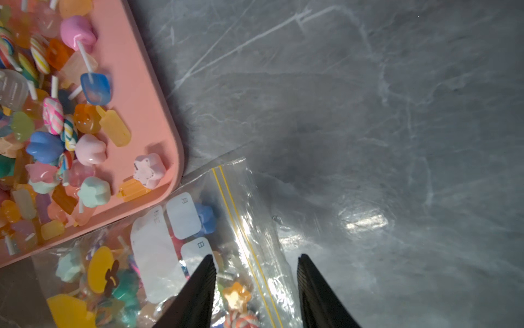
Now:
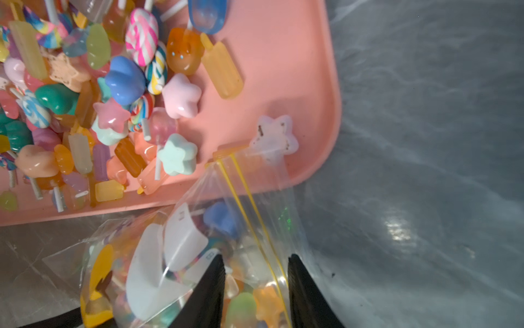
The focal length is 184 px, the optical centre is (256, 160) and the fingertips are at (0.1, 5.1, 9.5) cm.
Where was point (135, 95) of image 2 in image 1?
[54, 155]
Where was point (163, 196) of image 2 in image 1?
[92, 224]
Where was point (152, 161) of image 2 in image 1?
[78, 199]
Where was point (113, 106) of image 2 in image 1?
[41, 165]
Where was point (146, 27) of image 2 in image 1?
[52, 110]
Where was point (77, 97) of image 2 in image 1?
[14, 162]
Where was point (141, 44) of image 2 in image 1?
[51, 121]
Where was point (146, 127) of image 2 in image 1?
[66, 176]
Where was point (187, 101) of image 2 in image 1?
[92, 153]
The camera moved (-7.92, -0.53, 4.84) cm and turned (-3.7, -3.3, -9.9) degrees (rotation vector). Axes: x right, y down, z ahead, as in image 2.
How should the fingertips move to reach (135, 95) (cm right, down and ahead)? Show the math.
In image 1: (54, 155)
Lens distortion: small
Without the rotation = (54, 155) rotated by (3.7, 3.3, 9.9) degrees = (79, 112)
Disparity in x = 79 - 135 = -56 px
Pixels from centre = 79 - 256 = -177 px
Depth = (focal length × move right - pixels from centre × move ahead) / disparity = (184 × (-7.92) - (-177) × 4.84) / (-56) = (-1457.28 - (-856.68)) / (-56) = -600.6 / (-56) = 10.7 cm
Right of the camera ≈ -7.0 cm
Down from the camera ≈ -3.5 cm
From the fingertips = (right, down, depth) - fingertips = (-7.0, -3.5, 10.7) - (0.1, 5.1, 9.5) = (-7.1, -8.6, 1.2) cm
Between the fingers? no
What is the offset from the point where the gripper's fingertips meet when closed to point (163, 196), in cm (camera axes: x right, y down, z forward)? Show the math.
In image 1: (92, 224)
Lens distortion: small
Without the rotation = (92, 224) rotated by (3.7, 3.3, 9.9) degrees = (105, 182)
Disparity in x = 105 - 163 = -58 px
Pixels from centre = 105 - 256 = -151 px
Depth = (focal length × move right - pixels from centre × move ahead) / disparity = (184 × (-7.92) - (-151) × 4.84) / (-58) = (-1457.28 - (-730.84)) / (-58) = -726.44 / (-58) = 12.5 cm
Right of the camera = (x - centre x) × depth / focal length = (163 - 256) × 12.5 / 184 = -6.3 cm
Down from the camera = (y - centre y) × depth / focal length = (196 - 160) × 12.5 / 184 = 2.4 cm
From the fingertips = (right, down, depth) - fingertips = (-6.3, 2.4, 12.5) - (0.1, 5.1, 9.5) = (-6.4, -2.7, 3.0) cm
Between the fingers? no
